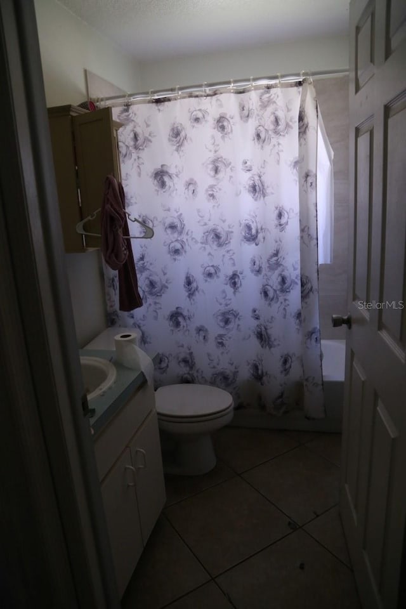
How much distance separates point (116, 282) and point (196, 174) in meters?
0.78

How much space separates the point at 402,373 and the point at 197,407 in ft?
4.12

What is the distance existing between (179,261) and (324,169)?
0.95 metres

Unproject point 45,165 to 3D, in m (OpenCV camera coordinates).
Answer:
(-0.31, -0.28, 0.79)

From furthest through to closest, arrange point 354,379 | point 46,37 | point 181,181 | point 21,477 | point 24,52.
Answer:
point 181,181, point 46,37, point 354,379, point 21,477, point 24,52

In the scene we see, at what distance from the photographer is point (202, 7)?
1.95m

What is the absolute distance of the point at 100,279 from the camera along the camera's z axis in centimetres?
237

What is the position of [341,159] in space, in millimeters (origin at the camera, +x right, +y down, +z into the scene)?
(941, -985, 2689)

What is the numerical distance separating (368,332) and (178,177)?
4.56 ft

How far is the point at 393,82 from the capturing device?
956mm

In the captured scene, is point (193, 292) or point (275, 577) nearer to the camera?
point (275, 577)

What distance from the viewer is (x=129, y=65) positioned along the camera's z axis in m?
2.60

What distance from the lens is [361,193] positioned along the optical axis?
1.29 meters

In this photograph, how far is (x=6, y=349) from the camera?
2.57ft

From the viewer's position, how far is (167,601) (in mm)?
1465

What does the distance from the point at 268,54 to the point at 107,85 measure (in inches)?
42.1

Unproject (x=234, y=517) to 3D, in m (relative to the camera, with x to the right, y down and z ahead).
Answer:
(0.15, 0.99, 1.84)

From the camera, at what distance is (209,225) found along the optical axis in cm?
222

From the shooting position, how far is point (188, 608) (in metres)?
1.43

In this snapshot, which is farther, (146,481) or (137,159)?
(137,159)

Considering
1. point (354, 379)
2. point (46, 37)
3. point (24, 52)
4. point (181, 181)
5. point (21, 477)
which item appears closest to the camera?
point (24, 52)

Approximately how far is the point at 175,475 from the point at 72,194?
153 centimetres

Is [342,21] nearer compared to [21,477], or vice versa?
[21,477]
